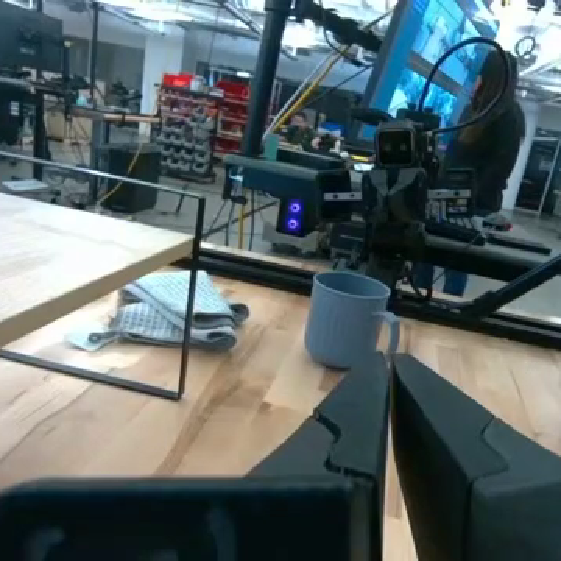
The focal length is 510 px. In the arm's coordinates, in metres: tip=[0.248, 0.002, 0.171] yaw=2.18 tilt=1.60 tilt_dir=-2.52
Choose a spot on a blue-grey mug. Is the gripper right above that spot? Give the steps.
Blue-grey mug: at (349, 296)
Where the gripper would land: below the image
Error right in the image ≈ 0.017 m
Error up in the image ≈ 0.407 m
Image right, in the arm's axes = (cos(yaw), sin(yaw)) = (cos(2.18), sin(2.18)) = (-0.572, 0.820)
Image up, in the arm's axes = (-sin(yaw), cos(yaw)) = (-0.820, -0.572)
Move = error right · image right + error up · image up = 0.017 · (-0.572, 0.820) + 0.407 · (-0.820, -0.572) = (-0.343, -0.219) m
New position = tip + move = (0.248, 0.002) + (-0.343, -0.219) = (-0.095, -0.217) m
Length of the move = √((-0.343)² + (-0.219)²) = 0.407 m
Lined up (within 0.02 m)? 0.407 ≥ 0.02, so no
